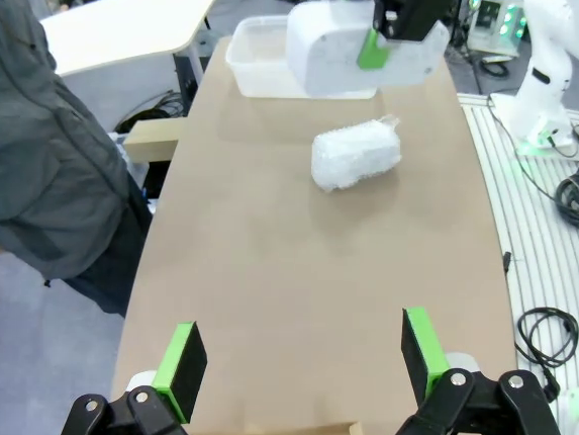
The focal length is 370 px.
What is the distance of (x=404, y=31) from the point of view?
21.4cm

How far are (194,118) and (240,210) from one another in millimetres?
269

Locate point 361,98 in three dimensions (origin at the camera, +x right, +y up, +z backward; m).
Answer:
(0.152, 0.254, -0.746)

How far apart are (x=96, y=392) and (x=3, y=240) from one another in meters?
1.048

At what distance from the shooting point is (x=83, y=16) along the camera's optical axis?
3.956ft

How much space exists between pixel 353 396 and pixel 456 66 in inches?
97.10

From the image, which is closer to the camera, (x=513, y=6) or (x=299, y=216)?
(x=299, y=216)

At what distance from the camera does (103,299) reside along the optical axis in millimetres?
811

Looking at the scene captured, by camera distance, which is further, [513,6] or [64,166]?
[513,6]

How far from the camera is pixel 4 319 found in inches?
57.11

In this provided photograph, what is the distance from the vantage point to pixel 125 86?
237.9 centimetres

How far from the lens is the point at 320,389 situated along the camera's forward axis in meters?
0.457

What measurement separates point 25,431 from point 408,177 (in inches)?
72.56

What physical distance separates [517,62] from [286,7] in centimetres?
195.9

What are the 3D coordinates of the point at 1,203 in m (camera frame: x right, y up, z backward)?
(-0.484, 0.024, -0.482)

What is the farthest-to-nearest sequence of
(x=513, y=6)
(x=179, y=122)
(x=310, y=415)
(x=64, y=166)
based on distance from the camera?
(x=513, y=6)
(x=179, y=122)
(x=64, y=166)
(x=310, y=415)

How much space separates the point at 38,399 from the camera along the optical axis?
1.242 metres

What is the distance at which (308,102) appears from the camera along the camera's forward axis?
75.1 cm

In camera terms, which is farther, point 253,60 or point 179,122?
point 179,122

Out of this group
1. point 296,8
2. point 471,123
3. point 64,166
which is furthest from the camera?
point 471,123

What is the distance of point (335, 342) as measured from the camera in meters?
0.490

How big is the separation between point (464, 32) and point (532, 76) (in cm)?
198.7

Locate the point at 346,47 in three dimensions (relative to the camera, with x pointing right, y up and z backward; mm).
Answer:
(42, 128, -254)
